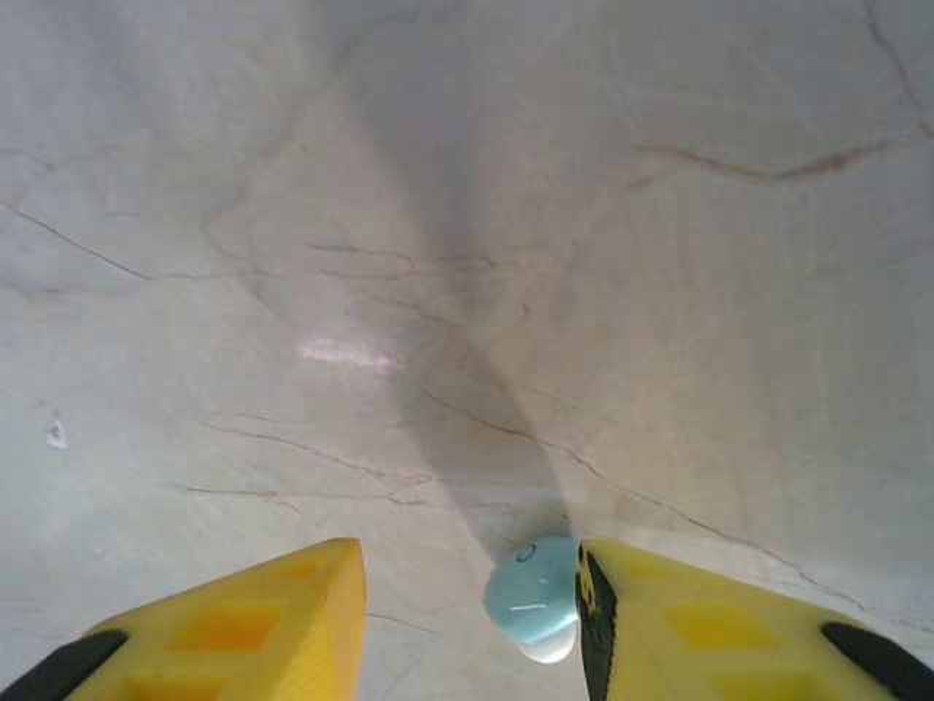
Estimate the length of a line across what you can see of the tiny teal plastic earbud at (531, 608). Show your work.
Actual size ≈ 2.0 cm
Opposite edges: (531, 544), (531, 657)
Size in the image = 657 − 544 = 113 px
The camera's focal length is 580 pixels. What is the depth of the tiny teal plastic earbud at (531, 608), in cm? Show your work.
Distance from the camera = focal length × actual size / size in the image = 580 × 2.0 / 113 = 10.3 cm
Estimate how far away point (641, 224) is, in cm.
8.1
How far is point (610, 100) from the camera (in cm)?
7.6
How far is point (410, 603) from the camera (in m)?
0.125
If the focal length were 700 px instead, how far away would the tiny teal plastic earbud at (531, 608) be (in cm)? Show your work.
Distance from the camera = focal length × actual size / size in the image = 700 × 2.0 / 113 = 12.4 cm
